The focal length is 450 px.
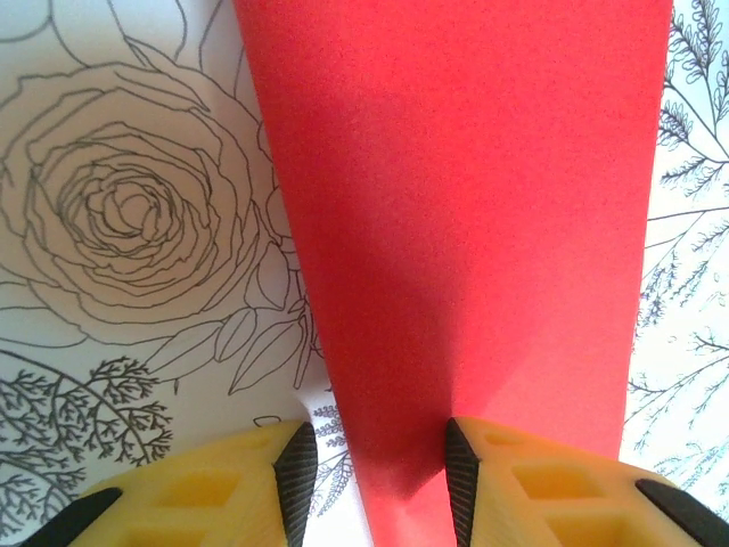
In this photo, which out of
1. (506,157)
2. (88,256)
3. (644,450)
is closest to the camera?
(88,256)

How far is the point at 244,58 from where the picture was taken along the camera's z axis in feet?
0.209

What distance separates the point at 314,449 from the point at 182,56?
3.03 inches

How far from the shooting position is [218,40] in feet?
0.202

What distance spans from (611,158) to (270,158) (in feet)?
0.251

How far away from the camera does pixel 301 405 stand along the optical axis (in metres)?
0.089

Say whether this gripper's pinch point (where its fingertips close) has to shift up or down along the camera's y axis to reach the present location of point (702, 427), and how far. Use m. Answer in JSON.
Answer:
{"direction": "down", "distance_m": 0.027}

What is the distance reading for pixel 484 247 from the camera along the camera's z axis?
9.1 cm

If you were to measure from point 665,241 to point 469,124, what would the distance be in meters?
0.079

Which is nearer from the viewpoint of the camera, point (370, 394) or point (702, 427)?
point (370, 394)

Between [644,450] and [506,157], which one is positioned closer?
[506,157]

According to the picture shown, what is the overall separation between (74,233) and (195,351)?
0.086 ft

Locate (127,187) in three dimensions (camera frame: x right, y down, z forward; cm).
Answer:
(-3.5, -1.2, 6.3)

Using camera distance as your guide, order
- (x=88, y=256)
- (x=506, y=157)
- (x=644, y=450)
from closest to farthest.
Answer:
(x=88, y=256), (x=506, y=157), (x=644, y=450)

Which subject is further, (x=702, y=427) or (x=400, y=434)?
(x=702, y=427)

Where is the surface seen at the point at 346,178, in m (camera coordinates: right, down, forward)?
(-0.004, -0.016, 0.073)

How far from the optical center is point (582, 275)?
0.355 ft

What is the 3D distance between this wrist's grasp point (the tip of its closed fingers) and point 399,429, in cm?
0.6

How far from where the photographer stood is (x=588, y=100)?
0.091m

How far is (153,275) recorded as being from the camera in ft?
0.225

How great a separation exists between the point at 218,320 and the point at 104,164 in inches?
1.16

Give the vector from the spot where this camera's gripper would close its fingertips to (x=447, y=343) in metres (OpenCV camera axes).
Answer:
(0.015, -0.020, 0.001)

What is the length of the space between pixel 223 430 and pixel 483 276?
0.196 feet

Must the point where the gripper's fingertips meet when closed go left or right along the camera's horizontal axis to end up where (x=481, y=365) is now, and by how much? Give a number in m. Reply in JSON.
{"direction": "right", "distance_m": 0.024}

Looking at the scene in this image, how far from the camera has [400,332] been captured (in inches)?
3.48

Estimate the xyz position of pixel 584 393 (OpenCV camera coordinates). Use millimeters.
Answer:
(62, 34, 126)

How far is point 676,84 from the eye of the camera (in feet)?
0.338
